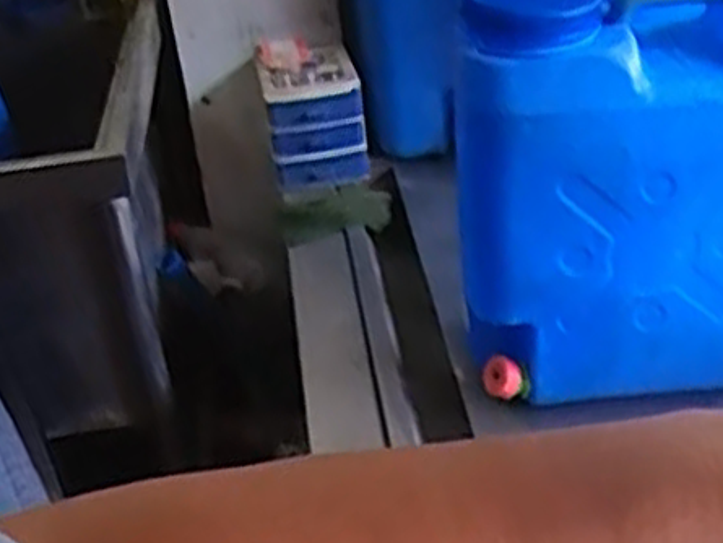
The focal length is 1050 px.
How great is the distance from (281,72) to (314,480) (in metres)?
1.37

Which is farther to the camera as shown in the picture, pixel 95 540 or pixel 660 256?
pixel 660 256

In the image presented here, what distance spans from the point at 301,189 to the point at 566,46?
74.9 centimetres

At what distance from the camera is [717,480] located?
0.32m

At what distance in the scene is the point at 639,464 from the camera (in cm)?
32.0

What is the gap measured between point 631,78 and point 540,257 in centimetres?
18.8

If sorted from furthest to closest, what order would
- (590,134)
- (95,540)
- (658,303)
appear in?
1. (658,303)
2. (590,134)
3. (95,540)

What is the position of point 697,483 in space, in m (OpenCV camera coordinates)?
(0.100, 0.063, 0.315)

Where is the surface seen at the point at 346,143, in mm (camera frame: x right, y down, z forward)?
(-22, -195, 1605)

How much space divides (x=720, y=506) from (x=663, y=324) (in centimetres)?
77.1

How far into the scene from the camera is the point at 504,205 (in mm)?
972

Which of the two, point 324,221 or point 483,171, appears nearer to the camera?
point 483,171

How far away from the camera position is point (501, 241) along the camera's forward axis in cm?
100.7

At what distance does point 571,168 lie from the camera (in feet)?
3.03

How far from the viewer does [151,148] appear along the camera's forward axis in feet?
5.27

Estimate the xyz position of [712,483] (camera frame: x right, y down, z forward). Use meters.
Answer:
(0.104, 0.063, 0.315)

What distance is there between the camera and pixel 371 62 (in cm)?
157.1

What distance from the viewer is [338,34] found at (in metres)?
1.60

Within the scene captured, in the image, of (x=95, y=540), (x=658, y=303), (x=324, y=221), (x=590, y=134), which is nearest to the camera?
(x=95, y=540)

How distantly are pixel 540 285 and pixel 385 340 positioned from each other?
0.828 ft

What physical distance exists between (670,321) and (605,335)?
0.07m

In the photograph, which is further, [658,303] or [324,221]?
[324,221]

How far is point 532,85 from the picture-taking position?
0.92 metres
